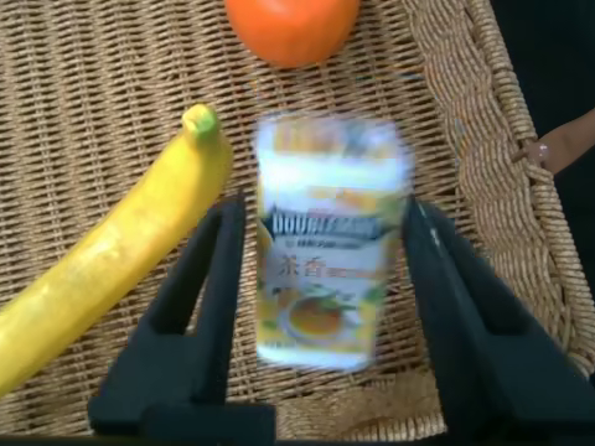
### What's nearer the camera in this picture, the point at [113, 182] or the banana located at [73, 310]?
The banana located at [73, 310]

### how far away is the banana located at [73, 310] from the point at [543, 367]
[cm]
18.9 centimeters

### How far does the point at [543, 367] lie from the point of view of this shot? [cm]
8.0 centimeters

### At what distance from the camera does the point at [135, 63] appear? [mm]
248 millimeters

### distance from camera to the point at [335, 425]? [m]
0.196 meters

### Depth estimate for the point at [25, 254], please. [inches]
9.0 inches

